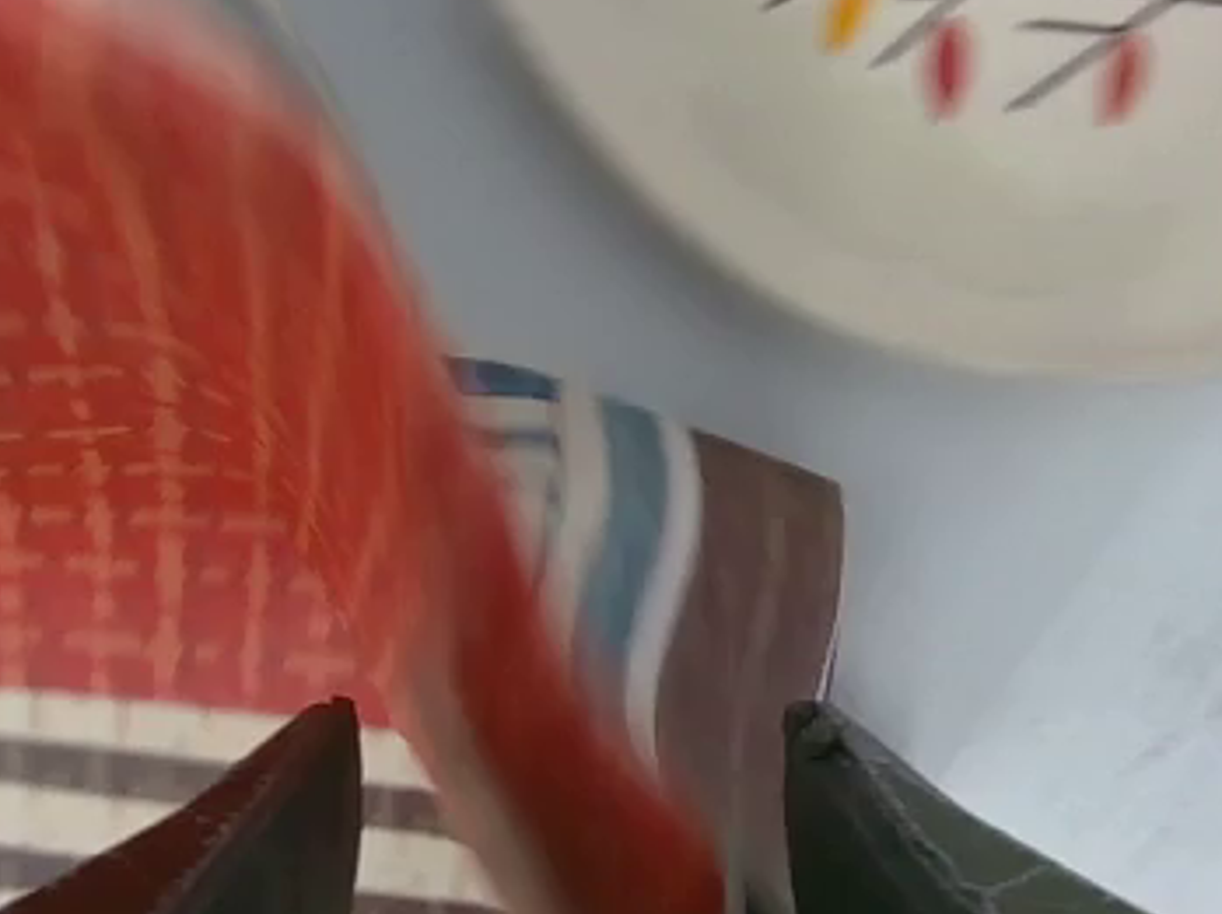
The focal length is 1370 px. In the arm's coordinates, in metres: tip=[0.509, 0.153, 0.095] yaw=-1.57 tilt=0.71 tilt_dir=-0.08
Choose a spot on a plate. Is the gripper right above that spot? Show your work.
Plate: pixel (1090, 43)
Going straight down, the gripper lands at: (538, 573)
Offset right in the image ≈ 0.092 m
Offset up in the image ≈ 0.087 m
Image right, in the arm's axes = (cos(yaw), sin(yaw)) = (cos(-1.57), sin(-1.57)) = (0.001, -1.000)
Image up, in the arm's axes = (-sin(yaw), cos(yaw)) = (1.000, 0.001)
Move = offset right × image right + offset up × image up = 0.092 × (0.001, -1.000) + 0.087 × (1.000, 0.001) = (0.087, -0.092) m
Goal = tip + move = (0.509, 0.153) + (0.087, -0.092) = (0.596, 0.061) m
Distance to move = √(0.087² + (-0.092)²) = 0.127 m
Lined up (within 0.02 m)? 0.127 ≥ 0.02, so no
